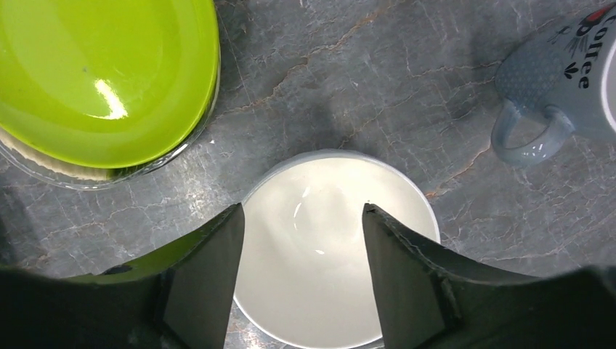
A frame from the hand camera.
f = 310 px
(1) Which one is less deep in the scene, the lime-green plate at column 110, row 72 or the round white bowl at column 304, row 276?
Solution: the lime-green plate
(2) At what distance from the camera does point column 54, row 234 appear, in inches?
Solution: 8.8 inches
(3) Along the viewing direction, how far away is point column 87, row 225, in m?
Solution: 0.223 metres
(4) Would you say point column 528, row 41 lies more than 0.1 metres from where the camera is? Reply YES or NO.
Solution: YES
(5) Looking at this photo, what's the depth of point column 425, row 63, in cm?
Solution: 21.0 centimetres
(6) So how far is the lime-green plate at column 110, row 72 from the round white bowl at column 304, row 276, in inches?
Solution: 6.9 inches
